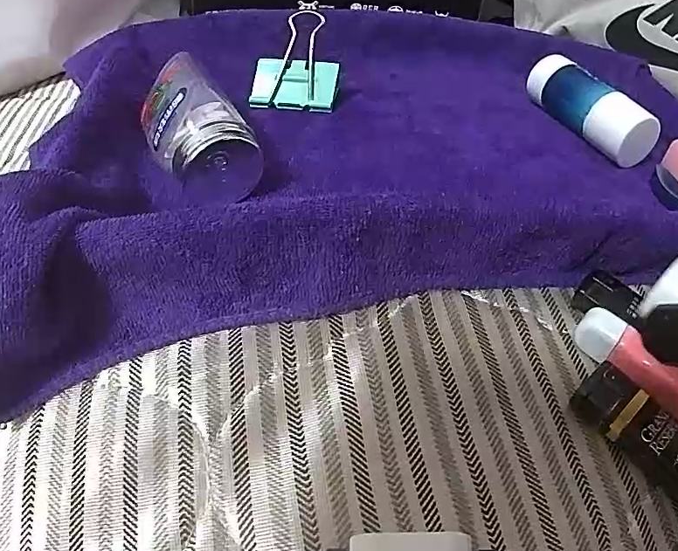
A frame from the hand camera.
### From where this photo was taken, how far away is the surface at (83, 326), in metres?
0.146 m

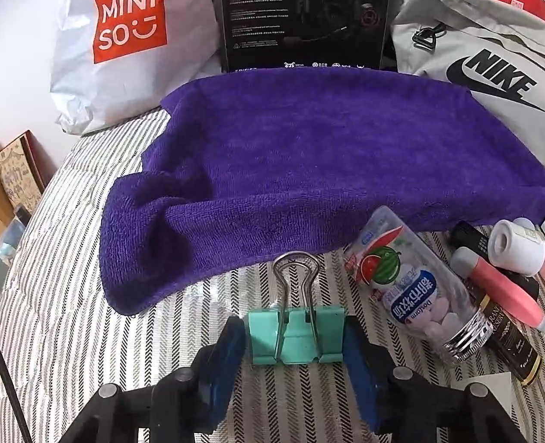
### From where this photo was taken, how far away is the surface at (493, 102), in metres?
0.226 m

